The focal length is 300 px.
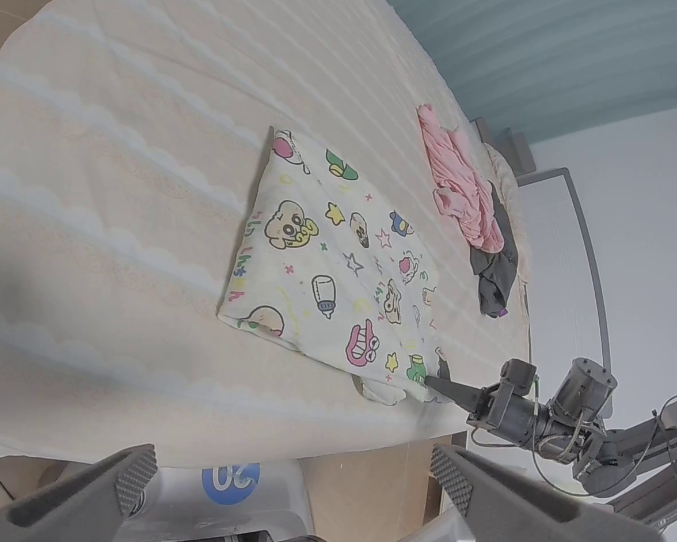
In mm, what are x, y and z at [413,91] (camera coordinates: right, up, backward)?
(212, 487, -758)

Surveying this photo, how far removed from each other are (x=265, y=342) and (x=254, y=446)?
0.09m

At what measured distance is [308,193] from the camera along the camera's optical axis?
267mm

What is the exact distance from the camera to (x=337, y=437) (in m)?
0.28

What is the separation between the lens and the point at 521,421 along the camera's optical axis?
1.033 ft

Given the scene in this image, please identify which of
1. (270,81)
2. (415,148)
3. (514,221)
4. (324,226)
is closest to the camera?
(324,226)

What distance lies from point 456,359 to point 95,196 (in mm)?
627

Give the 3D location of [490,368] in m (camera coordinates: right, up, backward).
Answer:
(0.452, -0.271, -0.810)

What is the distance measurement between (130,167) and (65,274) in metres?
0.09

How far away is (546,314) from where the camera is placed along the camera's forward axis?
5.048 feet

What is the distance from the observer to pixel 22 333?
10.3 cm

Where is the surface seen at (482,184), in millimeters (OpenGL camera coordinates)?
(370, 226, -738)

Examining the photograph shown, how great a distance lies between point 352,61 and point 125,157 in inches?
19.43

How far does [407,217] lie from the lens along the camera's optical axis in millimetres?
516

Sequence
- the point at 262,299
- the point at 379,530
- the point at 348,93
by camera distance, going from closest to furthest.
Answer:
the point at 262,299
the point at 348,93
the point at 379,530

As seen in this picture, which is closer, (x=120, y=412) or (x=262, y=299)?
(x=120, y=412)

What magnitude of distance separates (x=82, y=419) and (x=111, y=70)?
10.13 inches

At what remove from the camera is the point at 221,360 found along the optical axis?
7.78 inches

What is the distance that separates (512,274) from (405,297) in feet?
2.14

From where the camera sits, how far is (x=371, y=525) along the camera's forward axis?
37.70 inches

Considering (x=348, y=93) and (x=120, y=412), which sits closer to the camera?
(x=120, y=412)

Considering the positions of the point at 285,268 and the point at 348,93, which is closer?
the point at 285,268

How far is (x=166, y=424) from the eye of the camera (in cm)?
15.6
